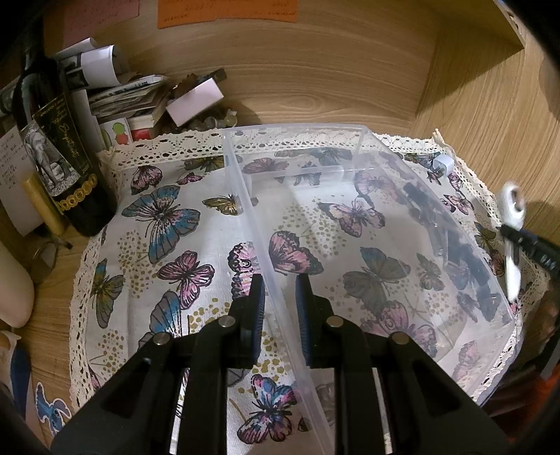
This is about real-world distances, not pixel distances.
Q: Checking: how far is the spot at pixel (362, 157) from the spot at pixel (351, 251)?
A: ~118 millimeters
Q: Does the spot at pixel (223, 254) fall at a range of less than 270 millimeters from the camera?
A: yes
Q: What's the depth of the spot at pixel (153, 160) in this frame?
A: ~224 millimeters
Q: between the spot at pixel (351, 251) and the spot at pixel (362, 157) which is further from camera
A: the spot at pixel (362, 157)
Q: Tell me which of the spot at pixel (332, 232) and the spot at pixel (416, 178) is more distant from the lens.
A: the spot at pixel (332, 232)
Q: what is distance of the spot at pixel (262, 299) to the camera
A: ~98 millimeters
Q: how far away is the spot at pixel (153, 160) from the spot at pixel (332, 232)
A: ~226 millimeters
